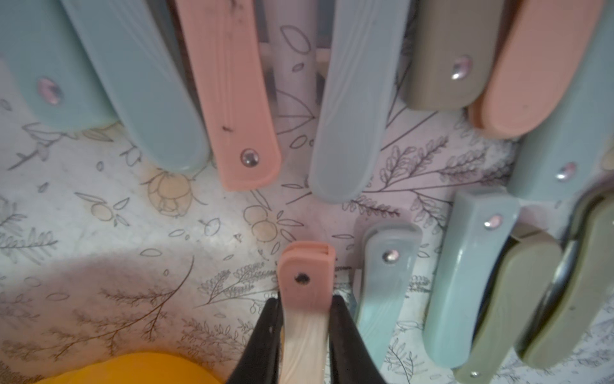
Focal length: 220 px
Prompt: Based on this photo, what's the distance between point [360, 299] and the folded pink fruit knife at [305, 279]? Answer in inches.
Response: 1.2 inches

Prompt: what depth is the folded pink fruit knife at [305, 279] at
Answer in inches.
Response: 3.4 inches

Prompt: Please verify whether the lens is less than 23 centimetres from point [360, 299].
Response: Yes

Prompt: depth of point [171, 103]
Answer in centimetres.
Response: 6.2 centimetres

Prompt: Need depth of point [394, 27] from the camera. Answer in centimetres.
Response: 5.7 centimetres

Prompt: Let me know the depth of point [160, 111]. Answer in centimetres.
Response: 6.3 centimetres

